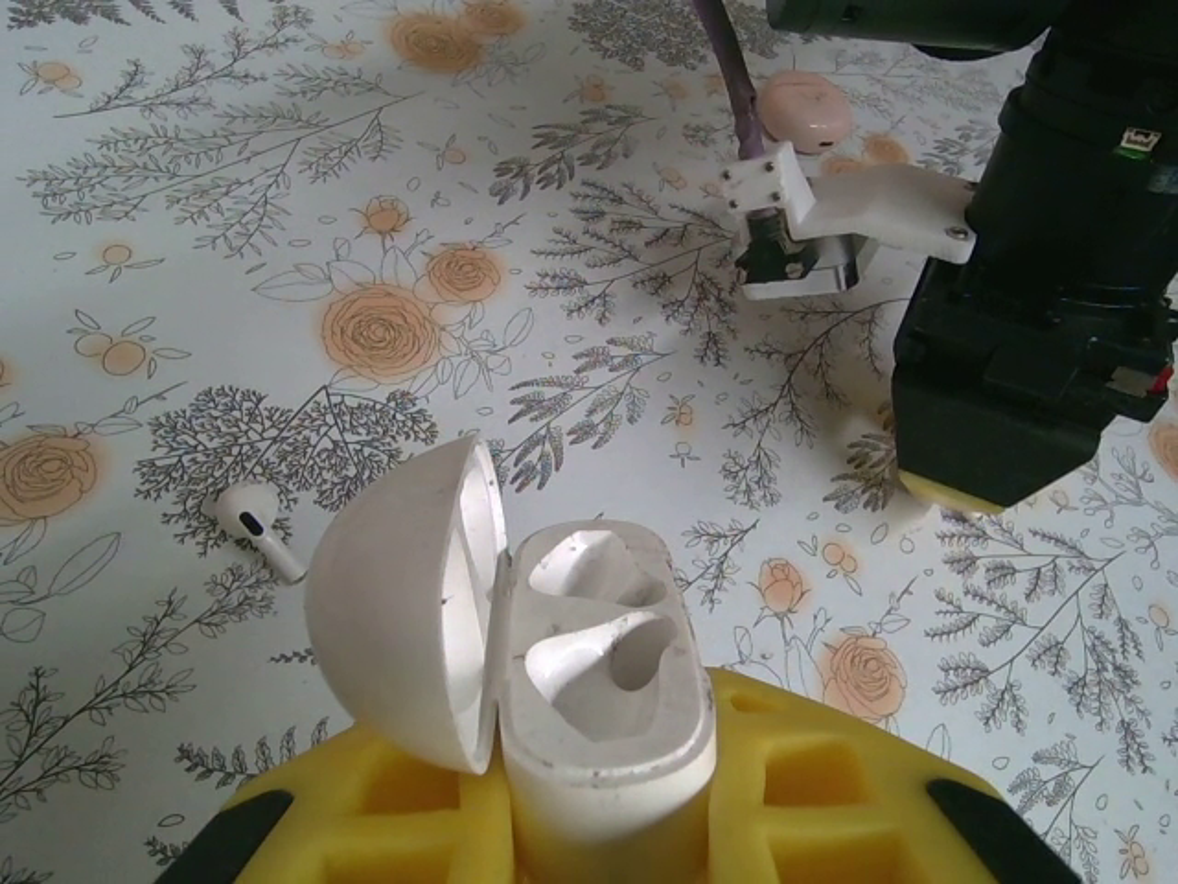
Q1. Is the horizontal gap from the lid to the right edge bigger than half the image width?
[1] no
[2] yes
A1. 2

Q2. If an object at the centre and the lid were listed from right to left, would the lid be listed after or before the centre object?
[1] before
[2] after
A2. 2

